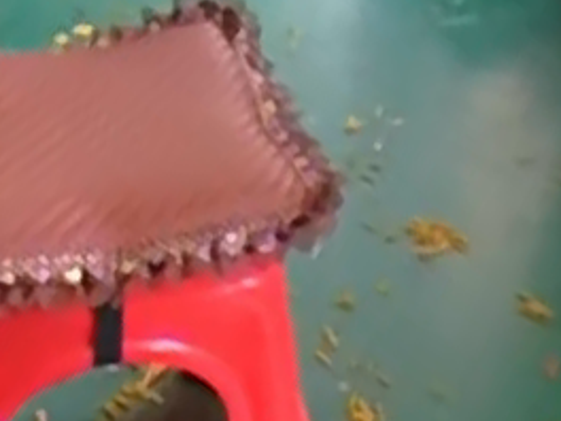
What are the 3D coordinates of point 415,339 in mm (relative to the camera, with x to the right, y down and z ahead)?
(158, 151, 1577)

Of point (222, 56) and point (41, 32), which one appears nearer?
point (222, 56)

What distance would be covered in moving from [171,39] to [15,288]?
0.313 m

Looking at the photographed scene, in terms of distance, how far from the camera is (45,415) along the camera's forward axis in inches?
58.85

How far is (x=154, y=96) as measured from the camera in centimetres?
110.7

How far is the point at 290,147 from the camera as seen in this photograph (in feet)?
3.559

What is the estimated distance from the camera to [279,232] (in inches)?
39.36

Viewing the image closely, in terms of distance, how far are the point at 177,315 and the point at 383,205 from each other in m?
0.716

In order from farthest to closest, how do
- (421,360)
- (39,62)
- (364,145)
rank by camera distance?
1. (364,145)
2. (421,360)
3. (39,62)

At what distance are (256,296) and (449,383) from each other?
50.0cm

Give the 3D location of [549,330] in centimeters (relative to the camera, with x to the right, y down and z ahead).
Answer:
(32.7, 14.7, 162.8)

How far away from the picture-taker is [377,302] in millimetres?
1618

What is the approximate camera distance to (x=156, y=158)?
1.054 metres

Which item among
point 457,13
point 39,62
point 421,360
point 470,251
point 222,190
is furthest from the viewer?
point 457,13

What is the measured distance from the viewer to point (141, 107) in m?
1.096

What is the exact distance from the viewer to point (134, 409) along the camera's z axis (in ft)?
4.815

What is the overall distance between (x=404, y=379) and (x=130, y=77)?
0.564 meters

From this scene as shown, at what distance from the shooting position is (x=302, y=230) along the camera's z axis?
3.298 feet

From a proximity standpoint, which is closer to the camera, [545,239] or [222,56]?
[222,56]

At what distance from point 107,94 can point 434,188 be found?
88.7 centimetres

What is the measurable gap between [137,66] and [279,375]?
0.284 meters

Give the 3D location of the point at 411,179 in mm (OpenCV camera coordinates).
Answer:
(186, -44, 1920)

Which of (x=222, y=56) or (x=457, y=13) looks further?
(x=457, y=13)
